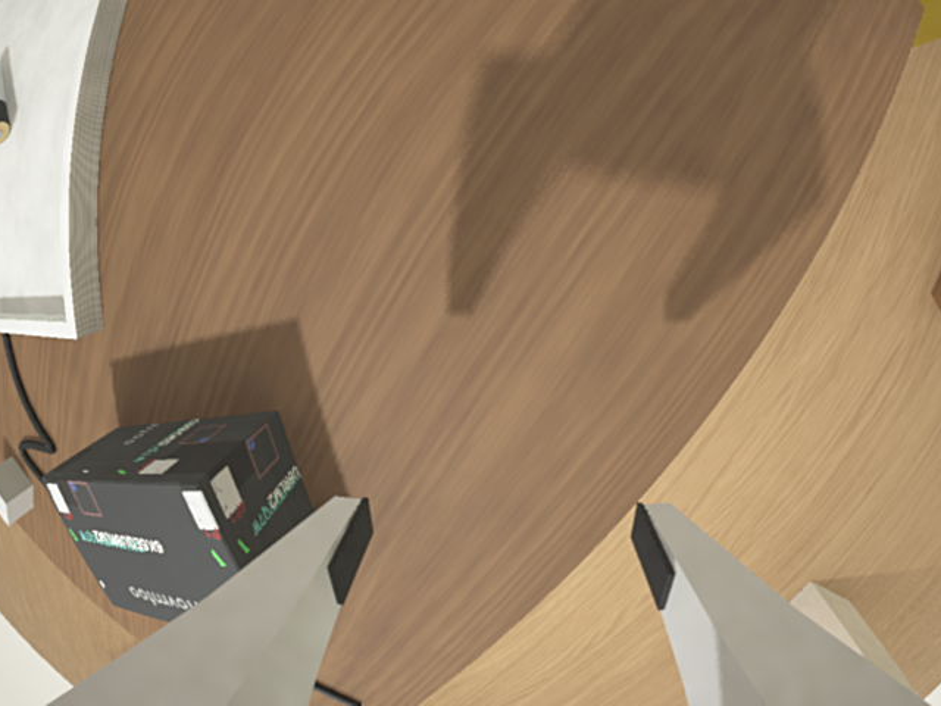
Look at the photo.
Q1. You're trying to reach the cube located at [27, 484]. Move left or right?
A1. Left, that's it.

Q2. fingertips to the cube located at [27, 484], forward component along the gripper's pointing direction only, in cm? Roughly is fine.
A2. 7 centimeters in the pointing direction.

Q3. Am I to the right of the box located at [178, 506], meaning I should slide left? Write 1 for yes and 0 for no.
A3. 1

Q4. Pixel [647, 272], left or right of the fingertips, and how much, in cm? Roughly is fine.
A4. 5 centimeters right, more or less.

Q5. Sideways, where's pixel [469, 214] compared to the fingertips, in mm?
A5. It's 12 millimeters left.

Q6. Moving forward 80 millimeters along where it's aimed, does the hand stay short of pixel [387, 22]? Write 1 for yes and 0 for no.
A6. 0

